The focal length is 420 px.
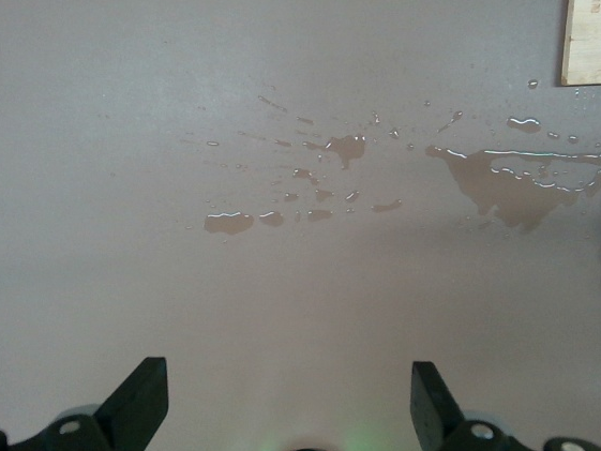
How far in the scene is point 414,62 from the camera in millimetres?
544

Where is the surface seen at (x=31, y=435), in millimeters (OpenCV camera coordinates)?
(-466, 364, 730)

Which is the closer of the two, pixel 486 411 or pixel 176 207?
pixel 176 207

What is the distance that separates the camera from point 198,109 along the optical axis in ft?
1.89

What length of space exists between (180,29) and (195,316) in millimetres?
416

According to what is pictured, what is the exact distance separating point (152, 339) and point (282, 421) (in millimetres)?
256

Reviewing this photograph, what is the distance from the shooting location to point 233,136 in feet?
1.92

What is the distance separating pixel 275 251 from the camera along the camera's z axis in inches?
24.56

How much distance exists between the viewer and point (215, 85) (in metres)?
0.57

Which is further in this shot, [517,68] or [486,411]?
[486,411]

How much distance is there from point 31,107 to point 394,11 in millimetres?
513

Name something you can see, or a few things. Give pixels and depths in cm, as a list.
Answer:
- brown table (131, 126): 58.9 cm

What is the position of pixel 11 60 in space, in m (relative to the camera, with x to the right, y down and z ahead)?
(-0.392, -0.224, 0.575)

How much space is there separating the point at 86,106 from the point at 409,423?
699mm

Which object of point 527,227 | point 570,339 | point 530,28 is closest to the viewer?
point 530,28

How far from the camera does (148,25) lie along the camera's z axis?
553mm

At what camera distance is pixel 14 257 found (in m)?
0.65

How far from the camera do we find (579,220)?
1.913ft
